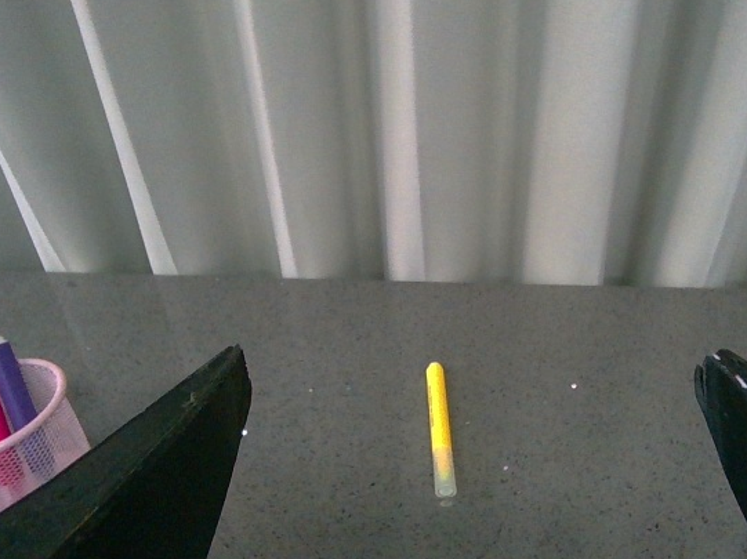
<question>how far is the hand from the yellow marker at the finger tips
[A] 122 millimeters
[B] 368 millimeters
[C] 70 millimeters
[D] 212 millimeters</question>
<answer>[B]</answer>
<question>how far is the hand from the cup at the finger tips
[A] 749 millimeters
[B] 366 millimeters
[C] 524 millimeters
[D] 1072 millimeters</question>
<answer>[B]</answer>
